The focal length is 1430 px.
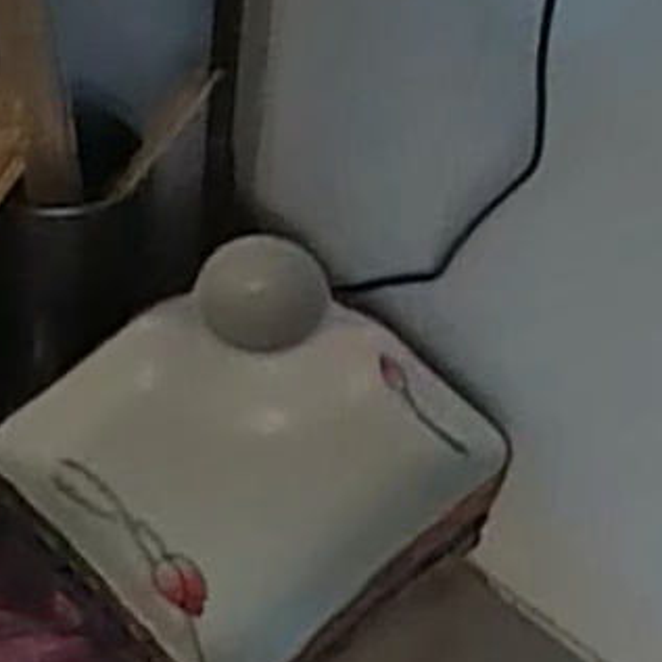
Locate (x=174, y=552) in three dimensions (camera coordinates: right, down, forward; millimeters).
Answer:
(-72, 102, 650)

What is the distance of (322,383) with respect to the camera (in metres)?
0.660

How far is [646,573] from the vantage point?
69.1cm

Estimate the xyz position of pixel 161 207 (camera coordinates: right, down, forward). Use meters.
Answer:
(-0.083, -0.061, 0.701)

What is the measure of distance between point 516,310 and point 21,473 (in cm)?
23.3

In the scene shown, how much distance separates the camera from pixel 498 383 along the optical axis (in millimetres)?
672

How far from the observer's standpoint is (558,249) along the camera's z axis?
618 mm

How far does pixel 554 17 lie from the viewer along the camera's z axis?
51.6 centimetres

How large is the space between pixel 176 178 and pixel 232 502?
6.28 inches

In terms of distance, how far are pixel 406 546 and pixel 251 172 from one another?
200mm

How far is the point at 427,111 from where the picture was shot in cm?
73.8

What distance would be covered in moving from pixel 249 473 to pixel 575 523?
159 millimetres

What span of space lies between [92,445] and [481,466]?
0.176m

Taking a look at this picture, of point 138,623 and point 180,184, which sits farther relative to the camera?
point 180,184

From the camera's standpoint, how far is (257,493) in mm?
660

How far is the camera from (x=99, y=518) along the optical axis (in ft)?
2.103

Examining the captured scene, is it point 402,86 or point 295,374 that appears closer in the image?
point 295,374

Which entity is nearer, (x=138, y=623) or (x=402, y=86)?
(x=138, y=623)

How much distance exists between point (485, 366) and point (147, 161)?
188 millimetres

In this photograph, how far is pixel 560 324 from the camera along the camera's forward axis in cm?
64.6

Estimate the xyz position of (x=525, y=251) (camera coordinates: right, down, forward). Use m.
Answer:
(0.082, -0.033, 0.621)
